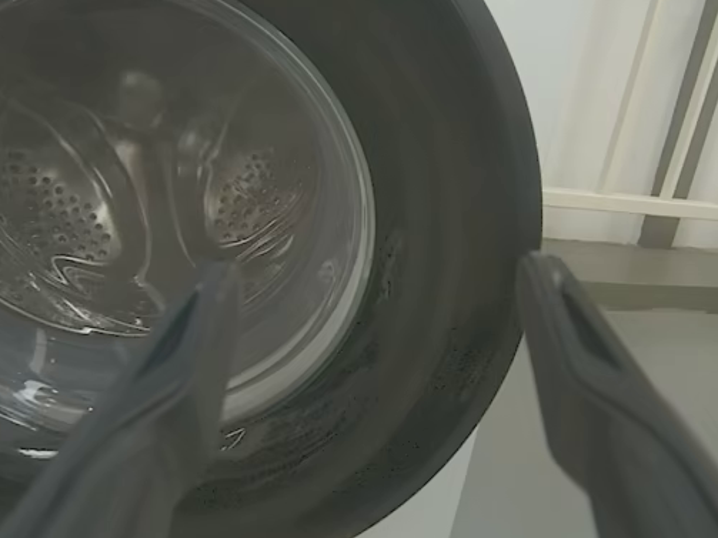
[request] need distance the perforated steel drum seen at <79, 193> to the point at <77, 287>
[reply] The 3D distance between the perforated steel drum seen at <79, 193> and the point at <77, 287> comes to 7.5 cm.
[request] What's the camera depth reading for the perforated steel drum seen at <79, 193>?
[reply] Measured from the camera, the perforated steel drum seen at <79, 193> is 50.5 cm away.
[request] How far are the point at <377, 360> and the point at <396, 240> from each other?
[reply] The point at <377, 360> and the point at <396, 240> sit about 8.6 cm from each other.
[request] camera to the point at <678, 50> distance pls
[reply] From where the picture was taken, the point at <678, 50> is about 174.4 cm away.
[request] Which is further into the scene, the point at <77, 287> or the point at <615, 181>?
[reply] In terms of distance to the camera, between the point at <77, 287> and the point at <615, 181> the larger belongs to the point at <615, 181>.
